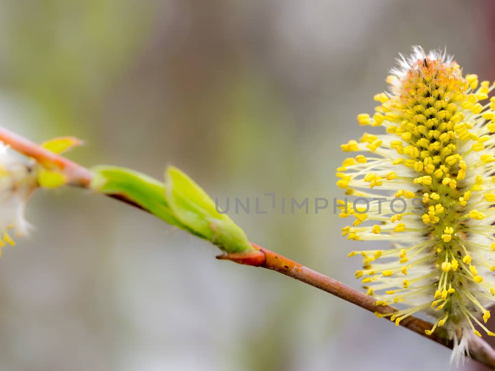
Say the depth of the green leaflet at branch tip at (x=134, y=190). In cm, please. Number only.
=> 5.5
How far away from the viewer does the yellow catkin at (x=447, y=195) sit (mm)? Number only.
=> 69
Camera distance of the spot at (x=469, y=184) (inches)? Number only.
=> 2.7
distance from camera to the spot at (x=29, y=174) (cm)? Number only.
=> 5.8
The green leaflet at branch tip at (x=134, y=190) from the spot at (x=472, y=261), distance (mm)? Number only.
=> 36
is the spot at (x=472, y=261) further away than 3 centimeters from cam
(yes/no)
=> yes
